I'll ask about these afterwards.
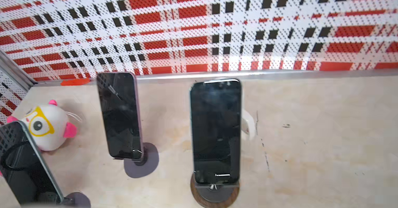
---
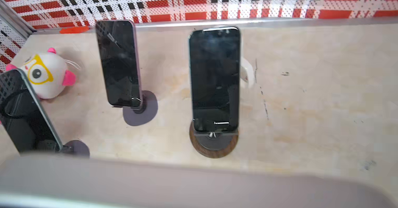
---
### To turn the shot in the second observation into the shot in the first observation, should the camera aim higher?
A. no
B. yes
B. yes

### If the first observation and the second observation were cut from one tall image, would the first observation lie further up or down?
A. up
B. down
A. up

